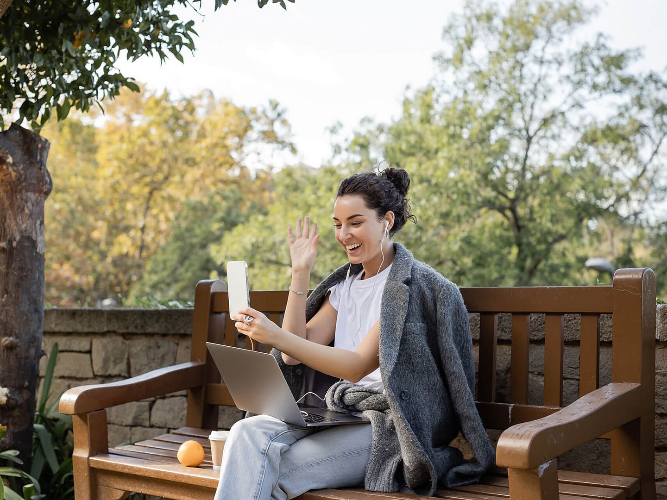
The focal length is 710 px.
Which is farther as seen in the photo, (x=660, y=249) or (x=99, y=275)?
(x=99, y=275)

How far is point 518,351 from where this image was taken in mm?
2305

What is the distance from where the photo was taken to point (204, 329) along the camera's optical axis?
2.97 metres

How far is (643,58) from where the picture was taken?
11995mm

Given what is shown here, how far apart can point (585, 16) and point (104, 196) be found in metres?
9.78

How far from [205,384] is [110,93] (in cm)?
133

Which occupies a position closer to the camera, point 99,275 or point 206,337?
point 206,337

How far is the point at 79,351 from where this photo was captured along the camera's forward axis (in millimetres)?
3832

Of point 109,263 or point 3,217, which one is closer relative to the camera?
point 3,217

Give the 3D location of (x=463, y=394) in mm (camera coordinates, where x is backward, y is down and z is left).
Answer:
(-2078, 426, -383)

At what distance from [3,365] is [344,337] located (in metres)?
1.50

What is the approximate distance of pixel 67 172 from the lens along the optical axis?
48.3 ft

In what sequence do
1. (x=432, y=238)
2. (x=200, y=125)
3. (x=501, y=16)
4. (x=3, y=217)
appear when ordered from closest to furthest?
(x=3, y=217) < (x=432, y=238) < (x=501, y=16) < (x=200, y=125)

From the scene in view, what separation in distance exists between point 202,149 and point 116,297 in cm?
402

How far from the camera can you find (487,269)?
9207mm

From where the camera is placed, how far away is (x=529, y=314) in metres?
2.39

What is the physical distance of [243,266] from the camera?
2120 mm

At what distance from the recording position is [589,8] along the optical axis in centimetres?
1197

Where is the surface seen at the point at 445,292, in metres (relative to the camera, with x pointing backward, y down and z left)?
(-2.17, 0.13, -0.35)

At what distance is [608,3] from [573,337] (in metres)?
11.6

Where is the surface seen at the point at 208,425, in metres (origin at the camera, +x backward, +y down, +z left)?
(-2.93, 0.72, 0.52)

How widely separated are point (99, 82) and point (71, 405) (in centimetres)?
141

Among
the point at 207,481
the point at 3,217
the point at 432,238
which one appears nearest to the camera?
the point at 207,481
